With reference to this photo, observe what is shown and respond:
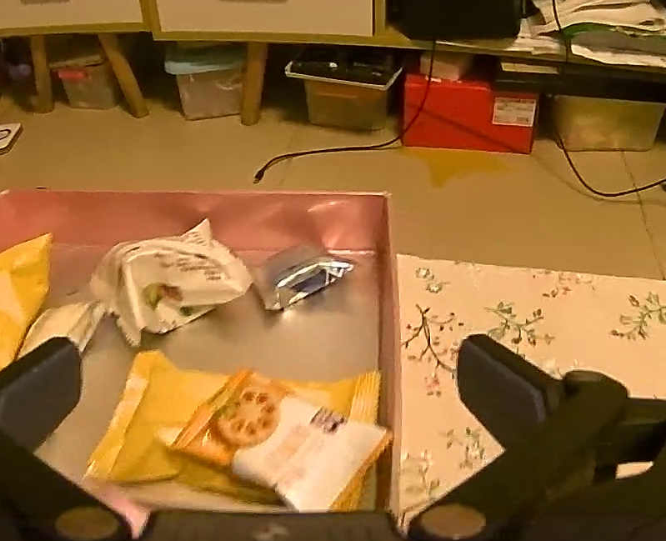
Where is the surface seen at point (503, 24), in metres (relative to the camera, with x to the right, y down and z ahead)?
(0.265, -0.364, 0.864)

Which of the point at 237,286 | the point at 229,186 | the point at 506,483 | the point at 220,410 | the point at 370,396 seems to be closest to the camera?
the point at 506,483

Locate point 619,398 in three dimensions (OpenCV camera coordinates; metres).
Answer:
(0.043, 0.020, 0.085)

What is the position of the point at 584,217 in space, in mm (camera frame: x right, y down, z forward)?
(397, -75, 919)

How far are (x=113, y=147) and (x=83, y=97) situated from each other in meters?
0.17

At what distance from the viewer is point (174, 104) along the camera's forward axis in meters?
1.16

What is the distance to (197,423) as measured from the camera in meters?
0.24

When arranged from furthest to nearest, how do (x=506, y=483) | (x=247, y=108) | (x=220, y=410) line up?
(x=247, y=108), (x=220, y=410), (x=506, y=483)

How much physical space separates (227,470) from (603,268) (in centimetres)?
75.4

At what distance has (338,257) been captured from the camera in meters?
0.35

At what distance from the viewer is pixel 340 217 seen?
0.37 metres

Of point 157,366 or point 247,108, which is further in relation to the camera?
point 247,108

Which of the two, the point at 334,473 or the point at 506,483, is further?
the point at 334,473

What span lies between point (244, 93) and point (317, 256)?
0.80m

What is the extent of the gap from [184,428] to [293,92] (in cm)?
97.9

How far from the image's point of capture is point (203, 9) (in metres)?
0.93

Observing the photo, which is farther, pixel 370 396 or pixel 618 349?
pixel 618 349

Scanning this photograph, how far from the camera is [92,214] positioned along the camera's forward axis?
0.38 m

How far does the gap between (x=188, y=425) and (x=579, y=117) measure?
93.1 cm

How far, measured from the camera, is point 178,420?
25.0cm

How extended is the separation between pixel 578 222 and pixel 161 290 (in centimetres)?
75.8

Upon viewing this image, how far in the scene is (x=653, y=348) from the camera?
12.80 inches

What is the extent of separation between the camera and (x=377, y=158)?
1.03 meters
